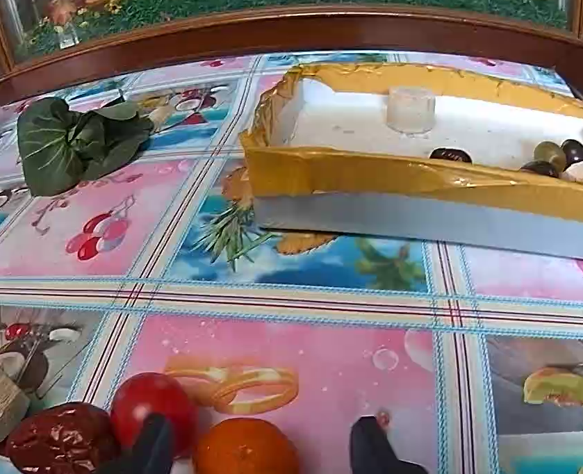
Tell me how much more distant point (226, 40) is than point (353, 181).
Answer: 89.9cm.
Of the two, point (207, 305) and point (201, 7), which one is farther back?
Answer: Point (201, 7).
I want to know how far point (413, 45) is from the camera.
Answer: 103.8cm.
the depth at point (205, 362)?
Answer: 16.0cm.
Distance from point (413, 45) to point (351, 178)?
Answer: 103.0cm.
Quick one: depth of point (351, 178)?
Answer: 18.8cm.
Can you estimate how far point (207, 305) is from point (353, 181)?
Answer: 8.5cm.
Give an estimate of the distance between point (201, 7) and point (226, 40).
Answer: 14.7cm.
